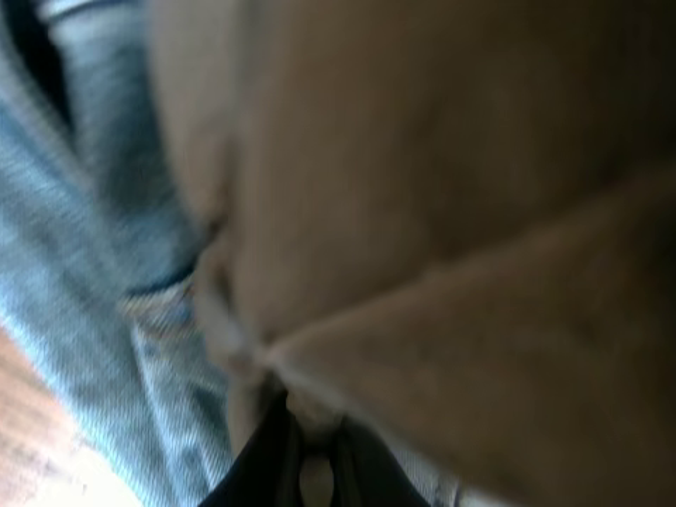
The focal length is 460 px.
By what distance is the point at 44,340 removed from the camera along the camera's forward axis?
0.347 feet

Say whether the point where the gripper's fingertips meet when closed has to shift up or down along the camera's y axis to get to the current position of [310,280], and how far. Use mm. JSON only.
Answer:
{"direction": "up", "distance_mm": 28}

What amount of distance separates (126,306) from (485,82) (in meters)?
0.09

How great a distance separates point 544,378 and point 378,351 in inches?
1.52

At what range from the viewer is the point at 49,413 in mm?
121

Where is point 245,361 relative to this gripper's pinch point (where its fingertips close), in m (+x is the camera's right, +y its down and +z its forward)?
(-0.015, -0.011, 0.004)

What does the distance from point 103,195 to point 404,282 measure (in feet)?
0.22

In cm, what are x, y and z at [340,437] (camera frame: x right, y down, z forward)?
(0.0, 3.0, 7.4)

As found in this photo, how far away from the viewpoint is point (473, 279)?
10.3 centimetres

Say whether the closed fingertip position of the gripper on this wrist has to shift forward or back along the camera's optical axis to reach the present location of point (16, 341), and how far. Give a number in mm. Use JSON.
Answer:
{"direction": "forward", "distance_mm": 20}

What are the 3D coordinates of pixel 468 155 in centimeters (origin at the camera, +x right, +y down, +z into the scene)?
(2.8, -2.1, 9.9)

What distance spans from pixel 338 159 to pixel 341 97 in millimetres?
12

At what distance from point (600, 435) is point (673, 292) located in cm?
3.7

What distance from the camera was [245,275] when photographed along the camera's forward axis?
0.330 feet

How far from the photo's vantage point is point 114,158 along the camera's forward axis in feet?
0.32

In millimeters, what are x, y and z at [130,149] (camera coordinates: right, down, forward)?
(-45, -22, 97)

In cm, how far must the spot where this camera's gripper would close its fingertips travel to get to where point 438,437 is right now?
2.8

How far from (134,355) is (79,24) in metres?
0.07

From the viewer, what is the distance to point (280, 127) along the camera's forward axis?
95mm

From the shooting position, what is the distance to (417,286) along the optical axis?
0.330 feet

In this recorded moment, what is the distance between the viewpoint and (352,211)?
9.7 cm

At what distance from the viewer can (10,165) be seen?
96mm
